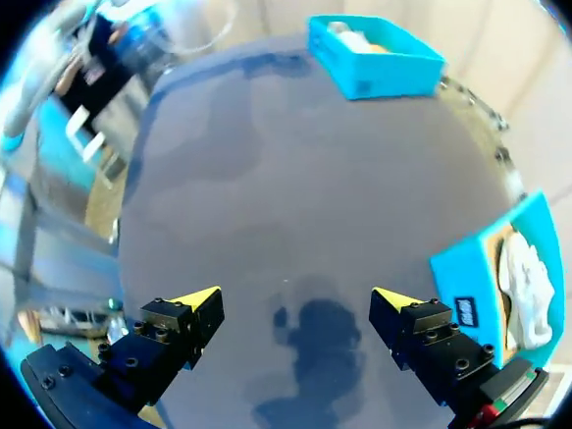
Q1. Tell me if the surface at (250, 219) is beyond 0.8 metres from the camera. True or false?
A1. false

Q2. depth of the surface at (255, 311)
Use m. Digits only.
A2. 0.309

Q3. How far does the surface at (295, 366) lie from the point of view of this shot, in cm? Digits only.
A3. 26.8

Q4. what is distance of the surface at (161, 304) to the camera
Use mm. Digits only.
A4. 76

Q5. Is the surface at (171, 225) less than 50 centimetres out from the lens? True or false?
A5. true

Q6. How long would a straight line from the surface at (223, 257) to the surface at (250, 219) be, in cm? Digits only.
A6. 8.4

